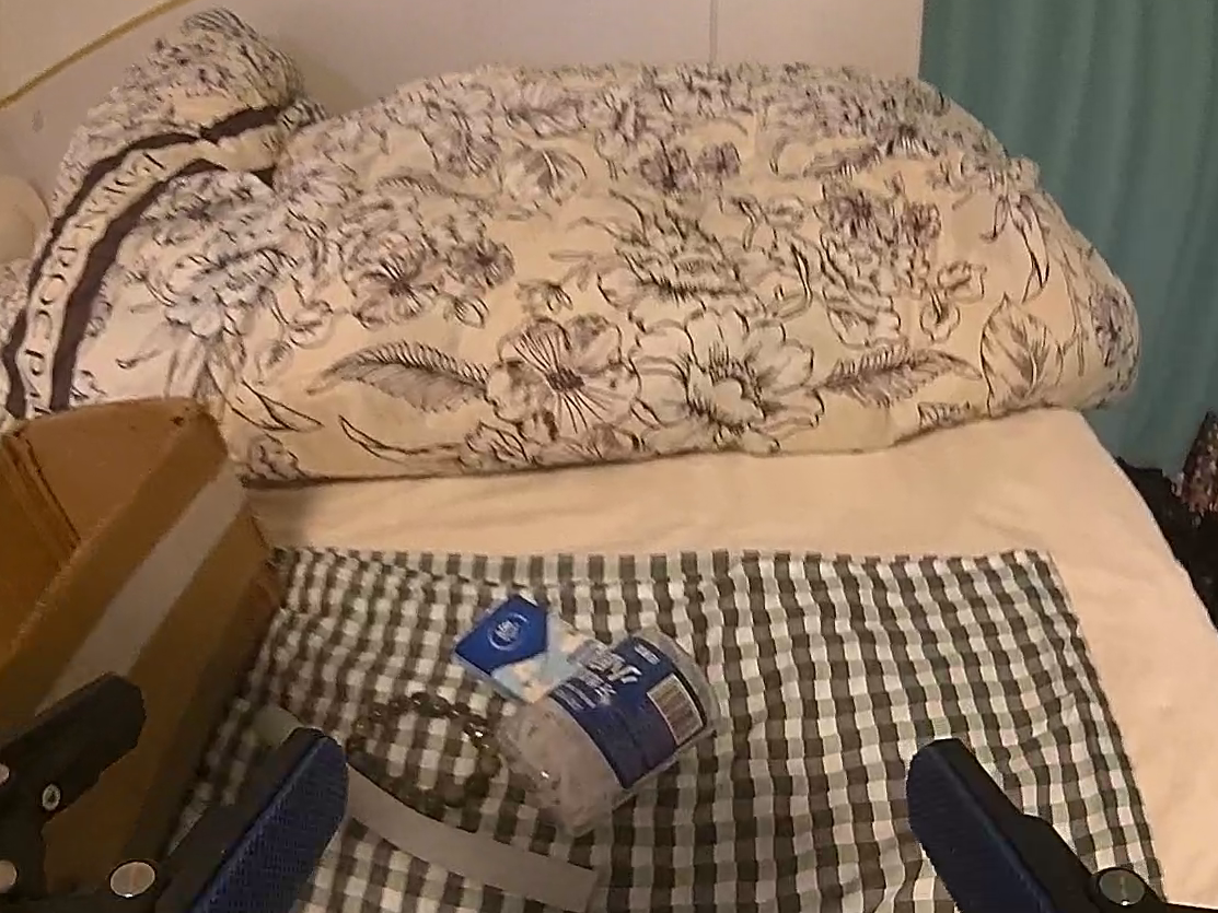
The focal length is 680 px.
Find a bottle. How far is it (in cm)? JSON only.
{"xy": [615, 724], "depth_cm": 27.4}
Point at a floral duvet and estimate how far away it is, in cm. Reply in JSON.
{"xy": [480, 270], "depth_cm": 45.6}
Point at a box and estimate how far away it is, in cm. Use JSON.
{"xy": [104, 541], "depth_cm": 23.7}
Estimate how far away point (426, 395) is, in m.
0.447
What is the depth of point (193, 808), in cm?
29.0
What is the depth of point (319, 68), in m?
0.900
